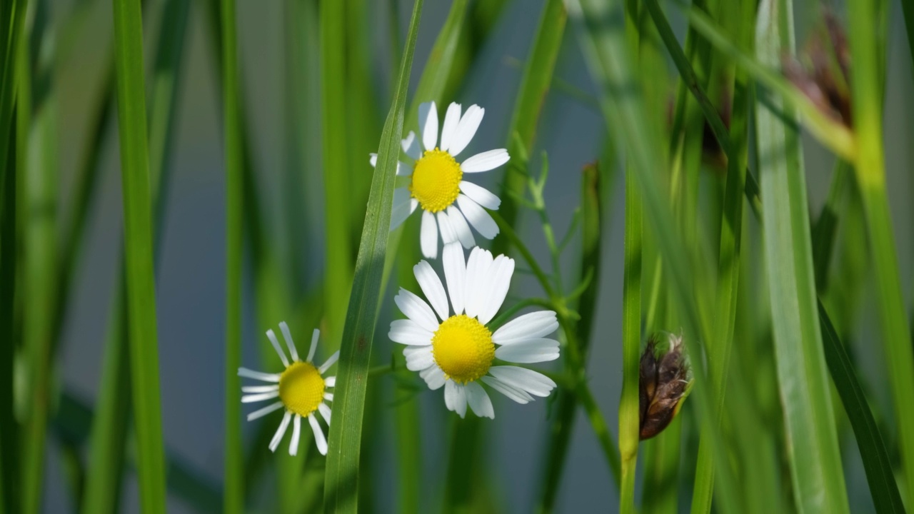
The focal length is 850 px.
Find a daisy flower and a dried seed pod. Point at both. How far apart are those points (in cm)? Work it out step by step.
Daisy flower: pixel (470, 335), depth ≈ 11.2 cm
Dried seed pod: pixel (662, 384), depth ≈ 11.1 cm
Offset in the image plane ≈ 2.6 cm
Depth offset = 11.2 - 11.1 = 0.1 cm
Total distance = √(offset in the image plane² + depth offset²) = √(2.6² + 0.1²) = 2.6 cm
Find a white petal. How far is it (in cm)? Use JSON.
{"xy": [455, 274], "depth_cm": 11.4}
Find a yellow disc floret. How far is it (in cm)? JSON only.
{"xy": [463, 348], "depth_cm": 11.1}
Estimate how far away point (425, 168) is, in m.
0.121
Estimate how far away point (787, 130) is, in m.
0.091
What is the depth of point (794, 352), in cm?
8.8
